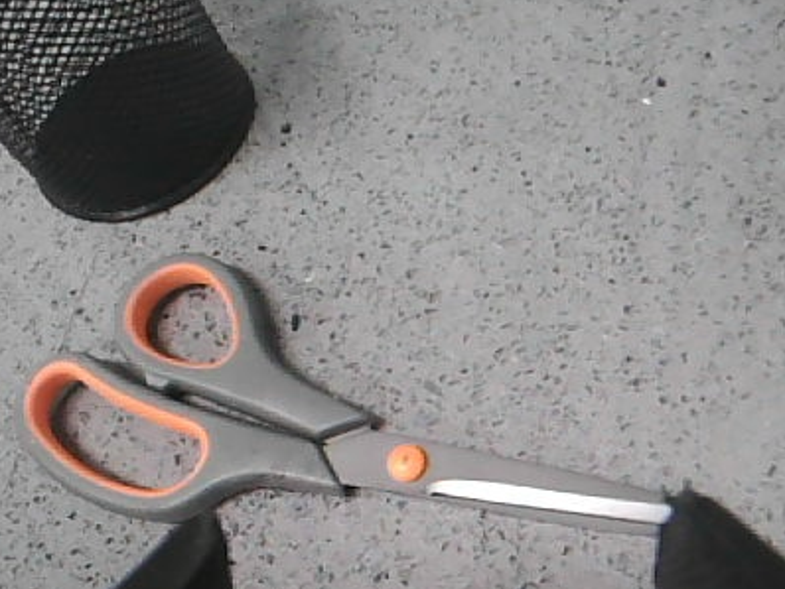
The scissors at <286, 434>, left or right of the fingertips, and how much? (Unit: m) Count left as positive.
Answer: +0.042
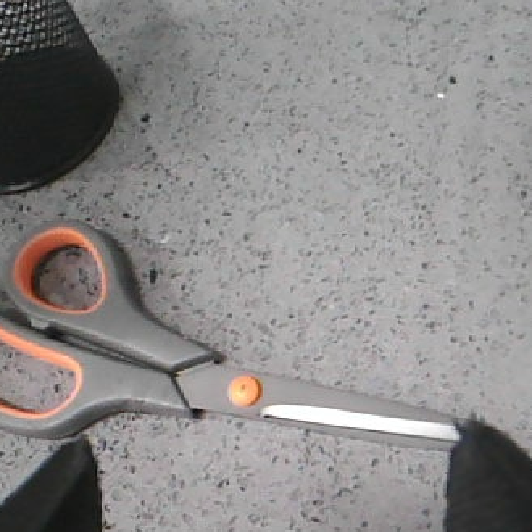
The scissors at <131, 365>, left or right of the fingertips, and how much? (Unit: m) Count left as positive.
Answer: +0.047
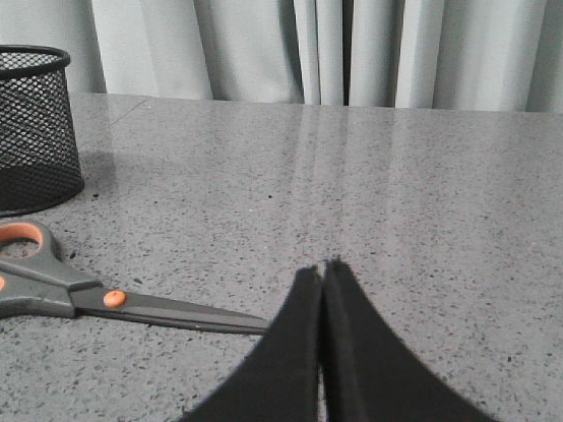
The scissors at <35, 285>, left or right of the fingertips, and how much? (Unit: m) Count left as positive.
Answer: +0.142
